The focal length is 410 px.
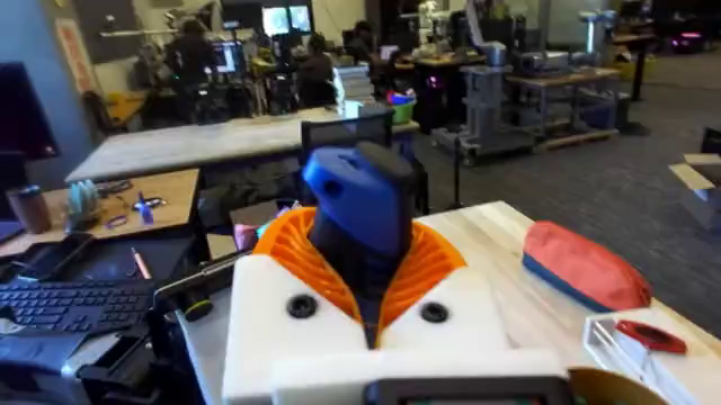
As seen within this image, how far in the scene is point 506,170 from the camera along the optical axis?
401.5 cm

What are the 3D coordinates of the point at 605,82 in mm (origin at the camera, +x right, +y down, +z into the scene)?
(2788, -1323, 4778)

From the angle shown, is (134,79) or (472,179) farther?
(134,79)

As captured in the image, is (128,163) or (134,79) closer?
(128,163)

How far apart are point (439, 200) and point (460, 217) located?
2460mm

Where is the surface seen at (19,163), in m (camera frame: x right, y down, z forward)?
(-1.219, -0.115, 1.450)

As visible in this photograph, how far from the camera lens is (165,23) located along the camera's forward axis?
4.242 m

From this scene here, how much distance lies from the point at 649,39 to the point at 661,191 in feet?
11.080

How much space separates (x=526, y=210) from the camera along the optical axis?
319.6 centimetres

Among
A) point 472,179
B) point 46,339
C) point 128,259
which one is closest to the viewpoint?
point 46,339

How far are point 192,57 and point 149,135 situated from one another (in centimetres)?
109.9

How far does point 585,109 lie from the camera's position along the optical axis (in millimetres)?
4807

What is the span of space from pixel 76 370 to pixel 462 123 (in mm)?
4905

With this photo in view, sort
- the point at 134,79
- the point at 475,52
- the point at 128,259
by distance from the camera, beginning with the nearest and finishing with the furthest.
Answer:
the point at 128,259, the point at 134,79, the point at 475,52

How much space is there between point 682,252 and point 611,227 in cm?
43.1

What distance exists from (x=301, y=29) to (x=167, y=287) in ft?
15.810

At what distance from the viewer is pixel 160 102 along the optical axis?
13.687 ft

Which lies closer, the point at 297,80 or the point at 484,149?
the point at 297,80

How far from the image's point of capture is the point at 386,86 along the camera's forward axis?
4813 millimetres

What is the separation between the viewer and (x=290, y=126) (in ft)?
8.387

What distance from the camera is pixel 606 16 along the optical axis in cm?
483.2

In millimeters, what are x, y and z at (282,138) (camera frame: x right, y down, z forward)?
(-465, -322, 2304)

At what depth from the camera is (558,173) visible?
12.643 feet
